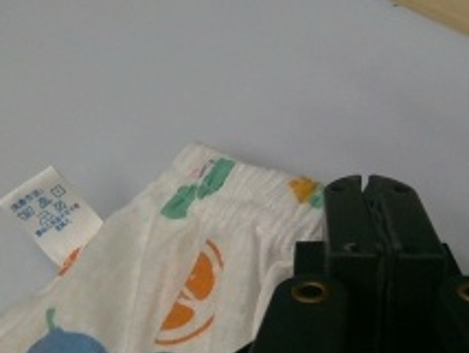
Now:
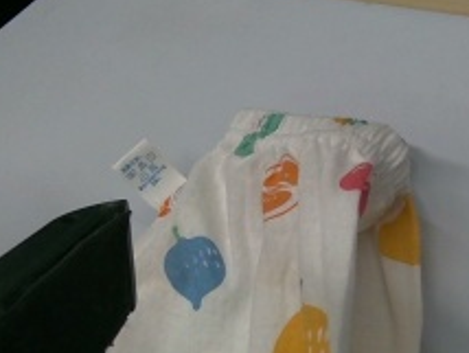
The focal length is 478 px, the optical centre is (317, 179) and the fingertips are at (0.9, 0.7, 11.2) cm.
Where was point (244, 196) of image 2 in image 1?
[161, 286]
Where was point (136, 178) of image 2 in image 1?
[34, 219]
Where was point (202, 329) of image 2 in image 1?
out of view
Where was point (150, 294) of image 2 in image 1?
out of view
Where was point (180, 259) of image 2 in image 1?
out of view
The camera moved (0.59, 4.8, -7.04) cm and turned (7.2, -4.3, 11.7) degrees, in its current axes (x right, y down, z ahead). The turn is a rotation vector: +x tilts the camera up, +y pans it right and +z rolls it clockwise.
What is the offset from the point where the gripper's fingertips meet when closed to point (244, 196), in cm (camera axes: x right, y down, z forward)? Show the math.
Same point in image 1: (161, 286)
Lens distortion: small
Corrected for the turn = (161, 286) rotated by (-7.2, 4.3, -11.7) degrees = (226, 375)
Parallax in y = 375 - 196 = 179 px
Pixels from centre = 375 - 179 = 196 px
Depth = (focal length * move down - pixels from centre * move ahead) / parallax = (478 * 4.8 - 196 * (-7.04)) / 179 = (2294.4 - (-1379.84)) / 179 = 3674.24 / 179 = 20.5 cm
Right of the camera = (x - centre x) * depth / focal length = (244 - 317) * 20.5 / 478 = -3.1 cm
Down from the camera = (y - centre y) * depth / focal length = (196 - 179) * 20.5 / 478 = 0.7 cm
Offset = (right, down, depth) - fingertips = (-3.1, 0.7, 20.5) - (0.9, 0.7, 11.2) = (-4.0, 0.0, 9.3) cm
Between the fingers? no
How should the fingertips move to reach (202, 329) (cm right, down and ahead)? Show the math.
Same point in image 1: out of view, so can't triangulate
Depth by eye: about 19.2 cm
Right of the camera = (x - centre x) * depth / focal length = (202 - 317) * 19.2 / 478 = -4.6 cm
Down from the camera = (y - centre y) * depth / focal length = (329 - 179) * 19.2 / 478 = 6.0 cm
Offset = (right, down, depth) - fingertips = (-4.6, 6.0, 19.2) - (0.9, 0.7, 11.2) = (-5.5, 5.3, 8.0) cm
Between the fingers? no
